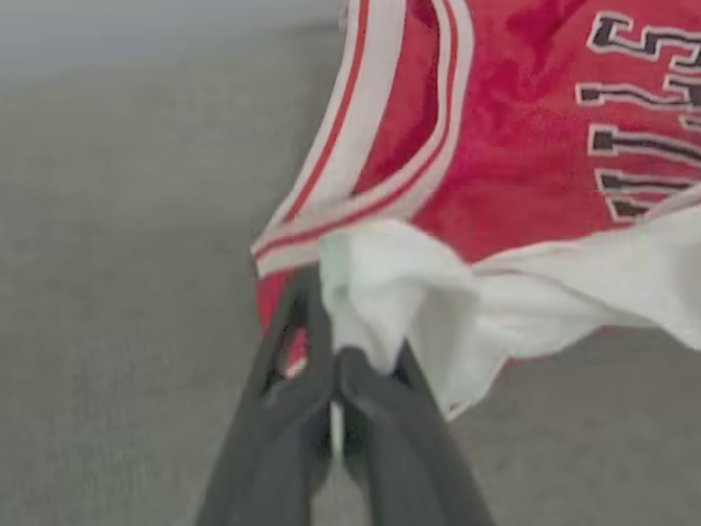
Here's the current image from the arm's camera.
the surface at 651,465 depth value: 9.2 in
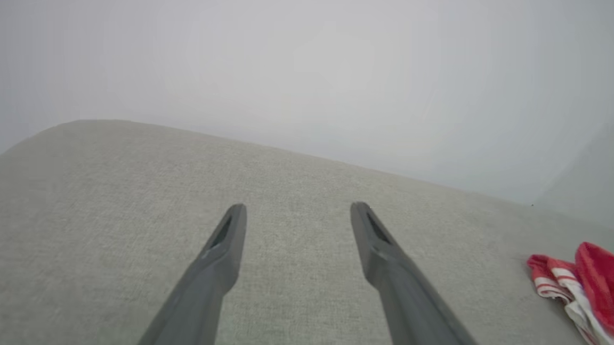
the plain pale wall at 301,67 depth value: 17.0 in
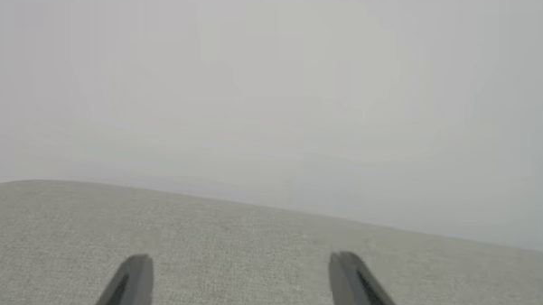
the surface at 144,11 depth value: 19.6 in
